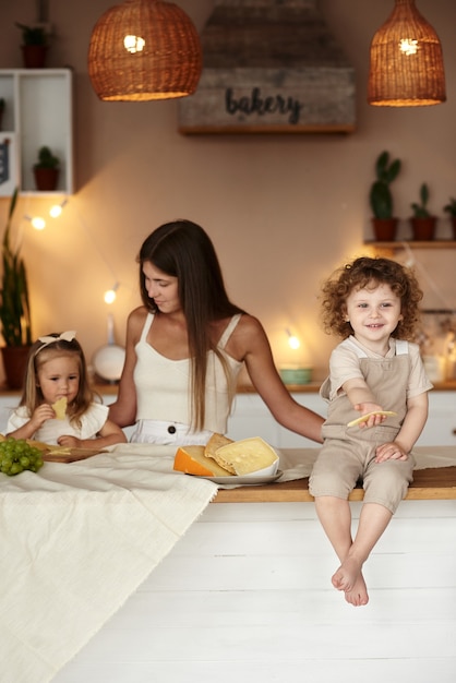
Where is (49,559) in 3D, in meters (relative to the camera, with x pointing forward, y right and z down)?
(2.23, -0.37, 0.45)

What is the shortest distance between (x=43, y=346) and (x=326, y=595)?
120cm

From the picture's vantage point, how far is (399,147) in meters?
5.20

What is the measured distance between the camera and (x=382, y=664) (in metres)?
2.35

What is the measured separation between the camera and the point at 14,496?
7.38 ft

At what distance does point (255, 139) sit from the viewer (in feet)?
16.9

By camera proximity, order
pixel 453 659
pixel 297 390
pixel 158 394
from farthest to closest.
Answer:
pixel 297 390, pixel 158 394, pixel 453 659

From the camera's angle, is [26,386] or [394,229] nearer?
[26,386]

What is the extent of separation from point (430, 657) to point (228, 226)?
315 centimetres

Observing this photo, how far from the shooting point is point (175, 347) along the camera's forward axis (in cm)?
311

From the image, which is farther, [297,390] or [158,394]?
[297,390]

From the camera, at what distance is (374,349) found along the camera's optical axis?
2.45 m

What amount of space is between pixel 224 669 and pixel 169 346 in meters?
1.05

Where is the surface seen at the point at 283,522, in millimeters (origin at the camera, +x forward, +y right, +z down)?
(2359, 121, 396)

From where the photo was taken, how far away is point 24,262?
5223mm

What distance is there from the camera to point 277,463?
2.34m

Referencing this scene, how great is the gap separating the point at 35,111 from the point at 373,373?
3.17 metres

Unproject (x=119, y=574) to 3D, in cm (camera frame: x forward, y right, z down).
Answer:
(222, -22, 48)

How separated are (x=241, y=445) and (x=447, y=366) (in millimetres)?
2867

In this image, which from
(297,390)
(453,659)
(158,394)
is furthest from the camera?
(297,390)

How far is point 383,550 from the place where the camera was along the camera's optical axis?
2.36 m

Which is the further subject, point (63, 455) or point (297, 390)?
point (297, 390)

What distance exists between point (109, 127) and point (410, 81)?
2.39 m
